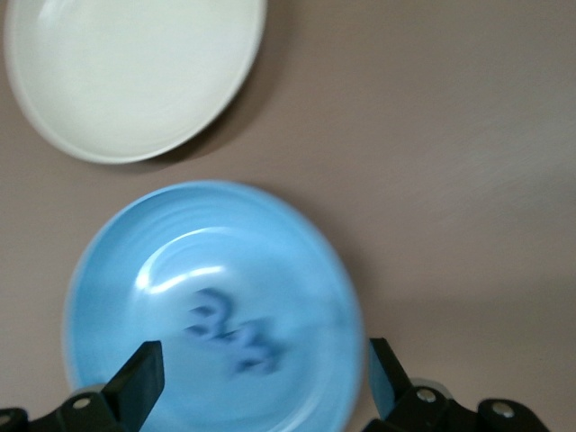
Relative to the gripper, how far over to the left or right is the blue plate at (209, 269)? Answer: About 44 mm to the left, I think.
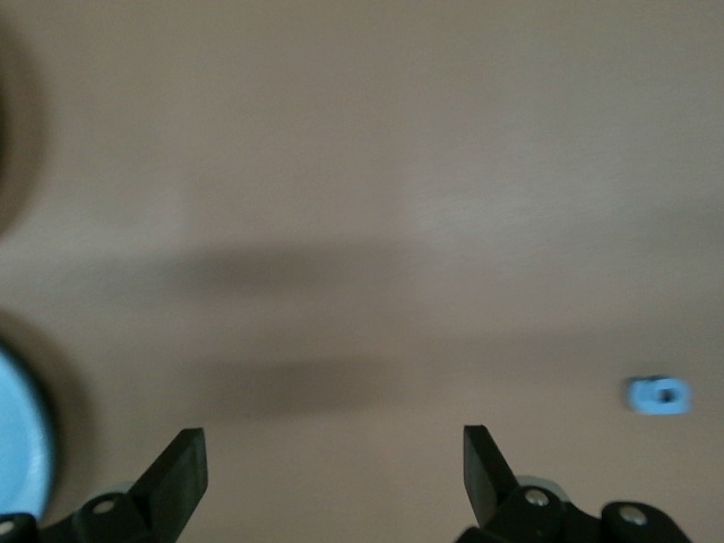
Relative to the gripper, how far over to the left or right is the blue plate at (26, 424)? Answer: About 214 mm to the left, I think.
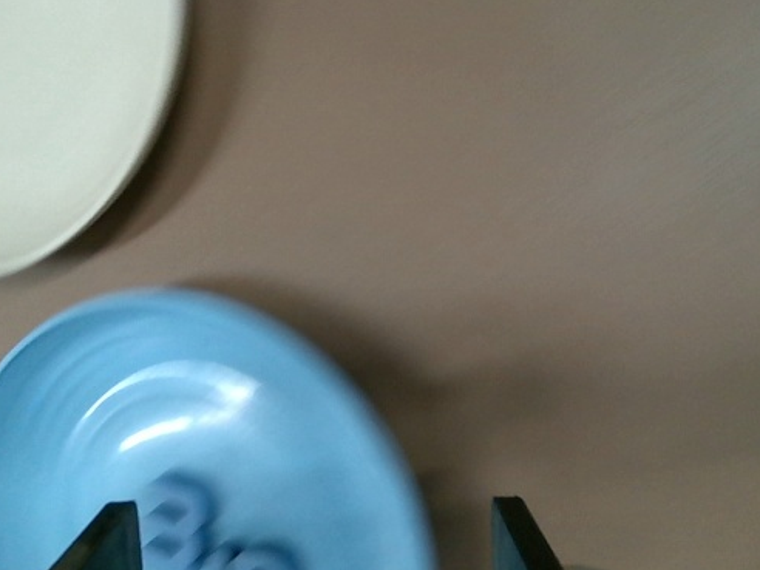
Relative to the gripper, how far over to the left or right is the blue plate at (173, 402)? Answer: About 60 mm to the left, I think.
